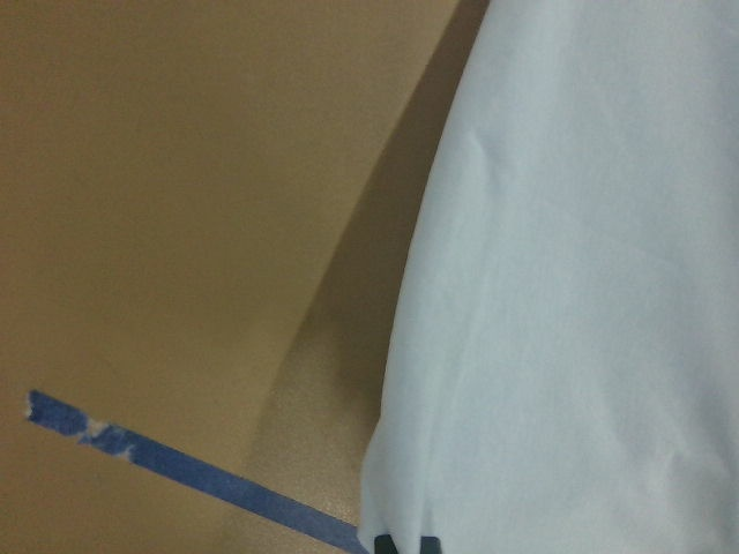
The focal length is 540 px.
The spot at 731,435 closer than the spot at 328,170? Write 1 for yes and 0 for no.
0

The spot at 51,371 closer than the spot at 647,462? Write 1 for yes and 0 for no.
1

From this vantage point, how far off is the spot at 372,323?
about 18.6 centimetres

